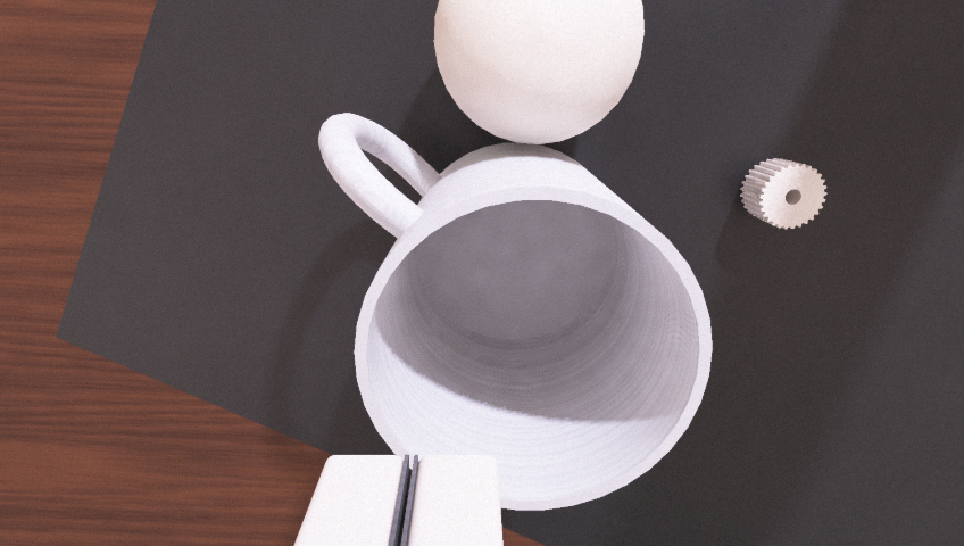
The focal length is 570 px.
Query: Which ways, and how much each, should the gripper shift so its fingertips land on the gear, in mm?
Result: right: 124; up: 34; forward: 127
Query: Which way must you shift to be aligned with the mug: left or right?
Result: right
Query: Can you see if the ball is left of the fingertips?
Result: no
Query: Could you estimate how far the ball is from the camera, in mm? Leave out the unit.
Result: 157
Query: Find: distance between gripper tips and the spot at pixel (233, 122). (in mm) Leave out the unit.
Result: 182
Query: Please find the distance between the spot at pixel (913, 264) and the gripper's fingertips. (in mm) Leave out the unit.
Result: 243
